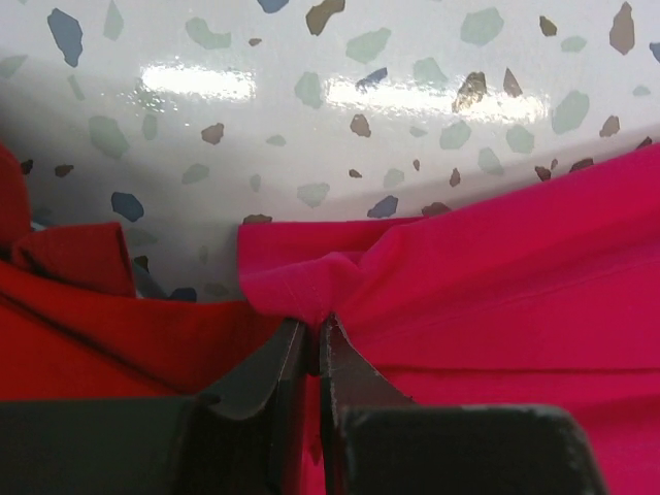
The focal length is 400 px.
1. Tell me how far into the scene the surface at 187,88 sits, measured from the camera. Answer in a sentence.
Seen from the camera, the surface at 187,88 lies at a depth of 174 millimetres.
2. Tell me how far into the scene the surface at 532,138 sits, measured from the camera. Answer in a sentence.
Seen from the camera, the surface at 532,138 lies at a depth of 190 millimetres.
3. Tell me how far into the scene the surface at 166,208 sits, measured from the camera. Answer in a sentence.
Seen from the camera, the surface at 166,208 lies at a depth of 187 millimetres.
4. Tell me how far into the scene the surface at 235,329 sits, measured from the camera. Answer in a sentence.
Seen from the camera, the surface at 235,329 lies at a depth of 139 millimetres.
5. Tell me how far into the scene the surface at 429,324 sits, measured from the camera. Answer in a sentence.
Seen from the camera, the surface at 429,324 lies at a depth of 190 millimetres.
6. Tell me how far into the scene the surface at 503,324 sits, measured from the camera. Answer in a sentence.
Seen from the camera, the surface at 503,324 lies at a depth of 195 millimetres.
